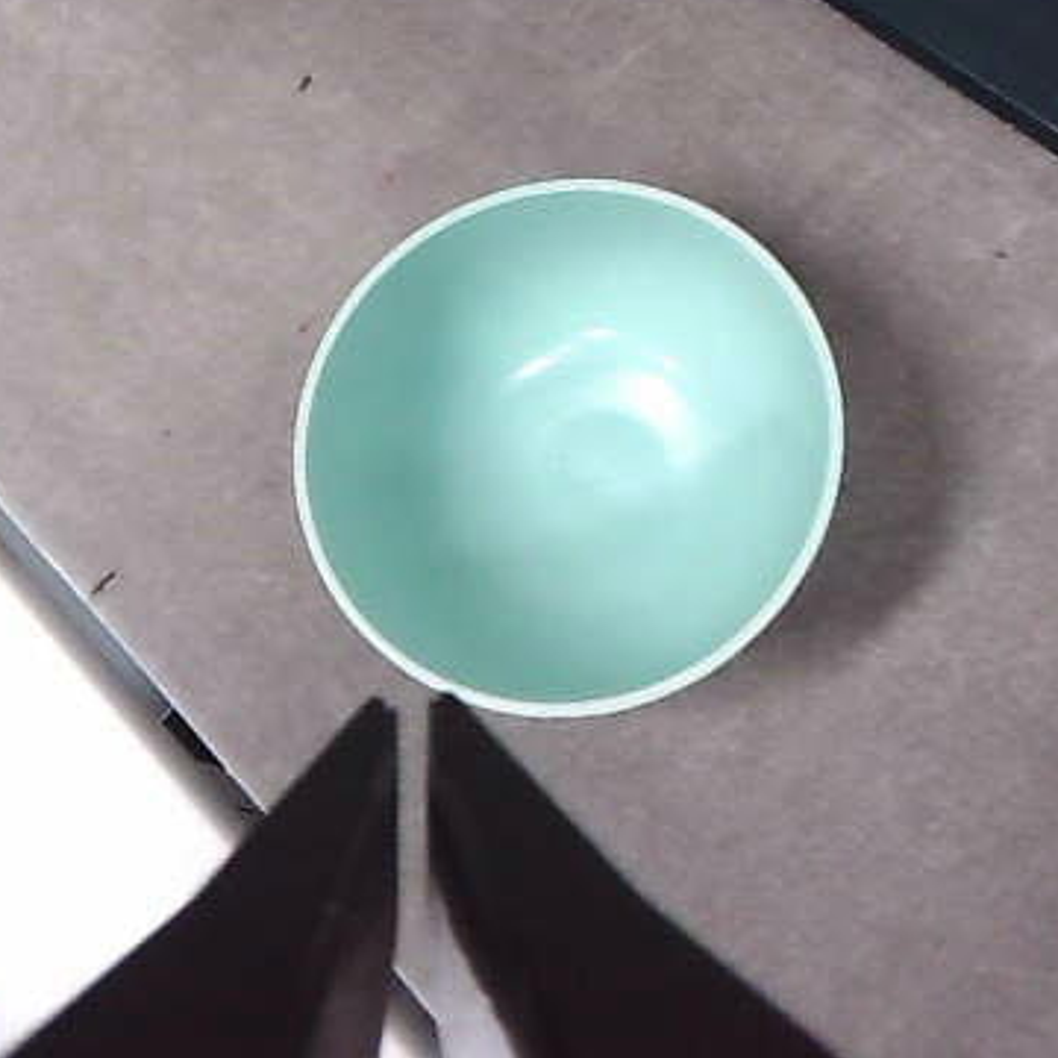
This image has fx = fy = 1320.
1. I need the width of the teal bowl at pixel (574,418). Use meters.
Somewhere near 0.122 m.
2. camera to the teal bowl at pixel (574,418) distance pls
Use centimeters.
The teal bowl at pixel (574,418) sits about 33.9 cm away.
